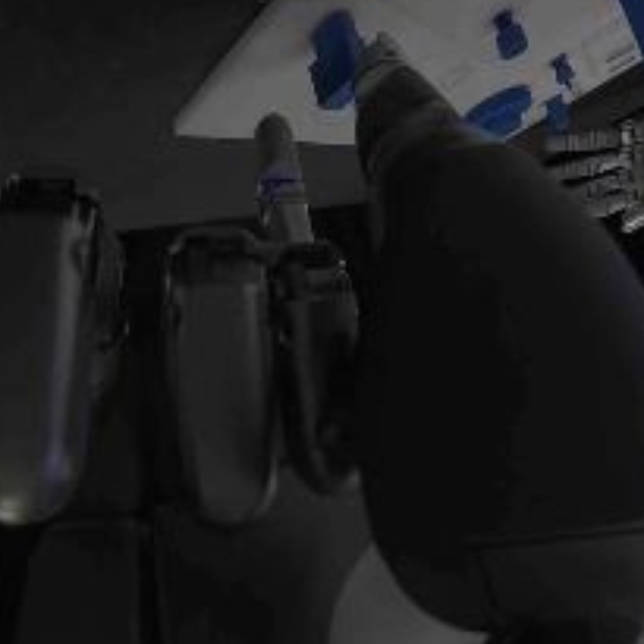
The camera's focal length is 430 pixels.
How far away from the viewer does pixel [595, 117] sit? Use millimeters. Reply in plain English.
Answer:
In this image, the depth of pixel [595, 117] is roughly 527mm.
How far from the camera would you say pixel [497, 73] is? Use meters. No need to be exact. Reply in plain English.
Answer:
Relative to the camera, pixel [497, 73] sits at a depth of 0.24m.
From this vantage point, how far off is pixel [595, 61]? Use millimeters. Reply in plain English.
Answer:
Looking through the camera, pixel [595, 61] is about 256mm away.
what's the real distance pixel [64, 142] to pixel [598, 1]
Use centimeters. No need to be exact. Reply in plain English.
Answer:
A string stretched from pixel [64, 142] to pixel [598, 1] would measure 27cm.
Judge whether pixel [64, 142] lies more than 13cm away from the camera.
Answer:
Yes.
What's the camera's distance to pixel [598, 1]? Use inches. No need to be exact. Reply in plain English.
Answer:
The estimated depth of pixel [598, 1] from the camera is 6in.
